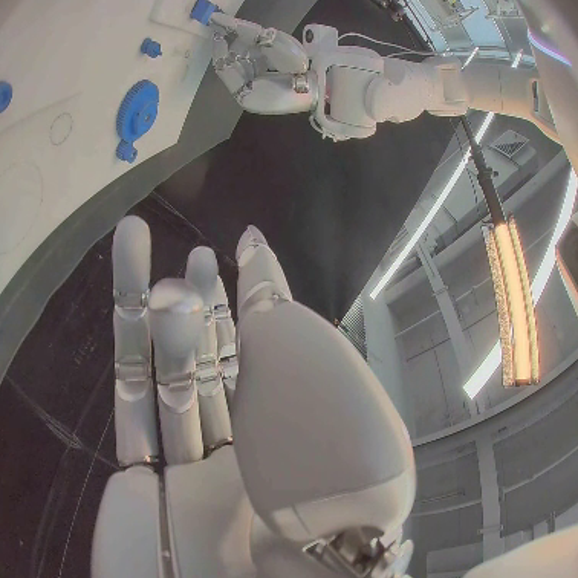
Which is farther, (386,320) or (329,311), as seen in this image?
(386,320)

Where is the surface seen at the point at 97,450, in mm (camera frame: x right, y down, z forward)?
(-669, 436, 428)

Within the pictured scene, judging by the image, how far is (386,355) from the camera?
1993 millimetres

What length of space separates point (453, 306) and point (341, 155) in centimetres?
182.1

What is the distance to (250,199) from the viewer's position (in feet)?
2.744

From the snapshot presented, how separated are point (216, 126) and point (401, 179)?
0.905m

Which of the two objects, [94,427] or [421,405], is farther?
[421,405]

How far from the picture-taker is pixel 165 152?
30.5cm

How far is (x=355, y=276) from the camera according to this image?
1142 mm

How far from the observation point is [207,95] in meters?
0.316

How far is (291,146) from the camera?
77.4cm

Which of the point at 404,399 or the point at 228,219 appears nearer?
the point at 228,219

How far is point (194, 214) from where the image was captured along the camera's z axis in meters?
0.794

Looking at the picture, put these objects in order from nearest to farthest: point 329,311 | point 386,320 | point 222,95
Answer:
point 222,95 < point 329,311 < point 386,320

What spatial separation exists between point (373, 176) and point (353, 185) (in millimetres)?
115

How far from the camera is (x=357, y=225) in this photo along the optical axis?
3.310 feet

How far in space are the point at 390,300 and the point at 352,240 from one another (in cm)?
202.8

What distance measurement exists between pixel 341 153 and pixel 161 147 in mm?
761

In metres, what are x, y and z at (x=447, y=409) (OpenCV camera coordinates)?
(1.679, 0.939, 1.656)

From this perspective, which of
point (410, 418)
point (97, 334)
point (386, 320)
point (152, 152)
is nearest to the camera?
point (152, 152)

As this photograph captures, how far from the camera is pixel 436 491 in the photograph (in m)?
1.281

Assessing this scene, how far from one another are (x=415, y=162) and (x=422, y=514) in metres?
2.315

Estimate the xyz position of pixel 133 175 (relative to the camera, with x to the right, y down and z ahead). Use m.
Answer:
(-0.229, -0.146, 0.243)
